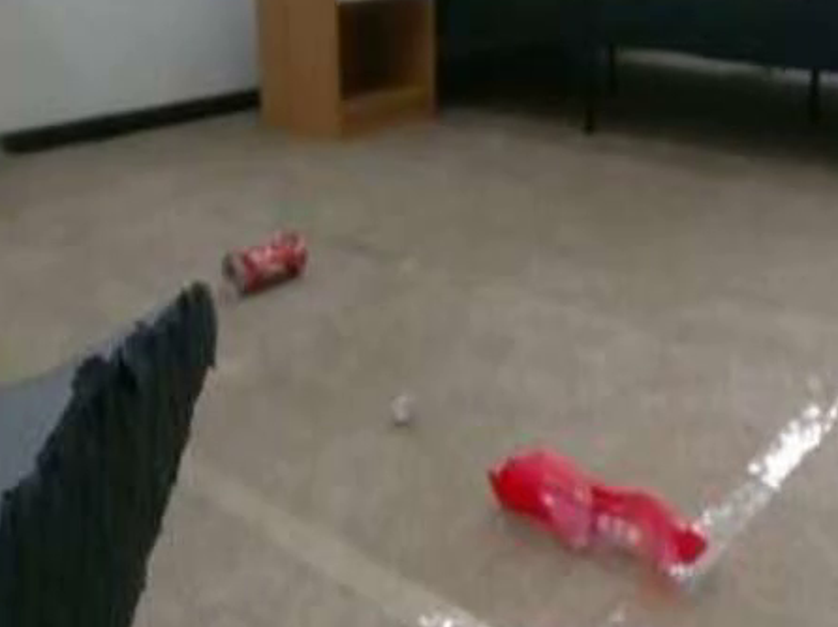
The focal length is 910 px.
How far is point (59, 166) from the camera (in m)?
2.193
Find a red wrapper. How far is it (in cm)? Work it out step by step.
Location: (594, 513)
Opposite edges: (492, 469), (703, 559)
Apparent size = √((703 - 492)² + (559 - 469)²) = 229 px
Real size ≈ 22.1 cm
Depth = focal length · real size / apparent size = 910 · 22.1 / 229 = 87.8 cm
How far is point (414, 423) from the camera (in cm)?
109.7
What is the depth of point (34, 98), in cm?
227.8
